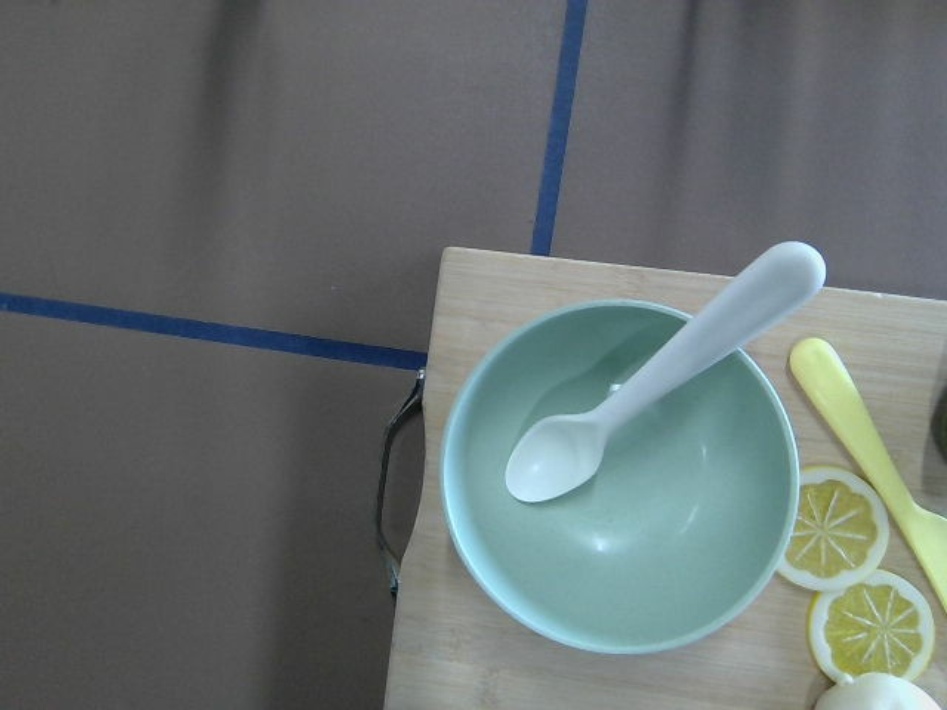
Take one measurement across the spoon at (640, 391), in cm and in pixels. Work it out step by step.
True size ≈ 16.1 cm
Opposite edges: (509, 490), (820, 258)
Size in the image = √((820 - 509)² + (490 - 258)²) = 388 px
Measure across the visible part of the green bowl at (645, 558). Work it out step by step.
True size ≈ 13.4 cm
Opposite edges: (619, 302), (619, 653)
Size in the image = 653 - 302 = 351 px
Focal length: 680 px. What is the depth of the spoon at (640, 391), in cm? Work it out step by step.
Depth = focal length × true size / size in the image = 680 × 16.1 / 388 = 28.2 cm
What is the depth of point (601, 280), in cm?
33.5
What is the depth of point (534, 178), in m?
0.353
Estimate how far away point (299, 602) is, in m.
0.363
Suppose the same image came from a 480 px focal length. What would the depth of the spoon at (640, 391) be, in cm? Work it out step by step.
Depth = focal length × true size / size in the image = 480 × 16.1 / 388 = 19.9 cm
